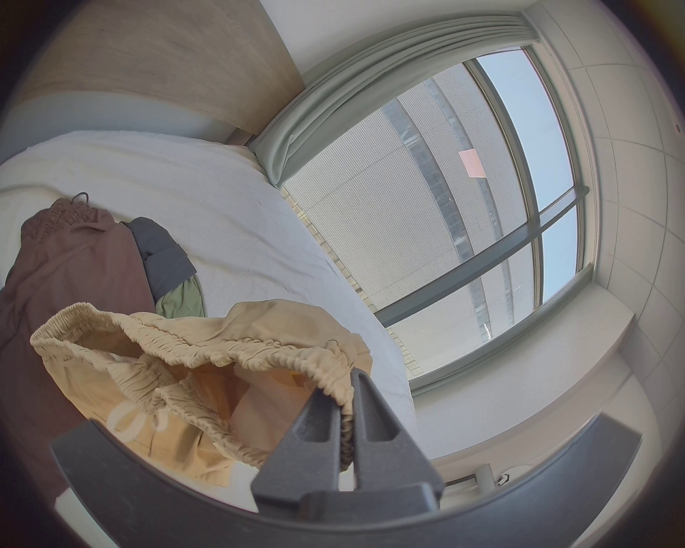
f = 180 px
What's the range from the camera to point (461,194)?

Approximately 1119 mm.

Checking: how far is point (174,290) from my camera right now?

244 mm.

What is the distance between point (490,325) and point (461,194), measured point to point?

Best guess: 1357 mm.

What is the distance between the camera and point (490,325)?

The camera is 1551 mm from point (490,325).

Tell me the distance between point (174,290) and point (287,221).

The distance is about 695 mm.

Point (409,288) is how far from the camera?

Estimated at 1491 mm.

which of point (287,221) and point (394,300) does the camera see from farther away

I think point (394,300).

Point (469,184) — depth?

It's 1081 mm away.

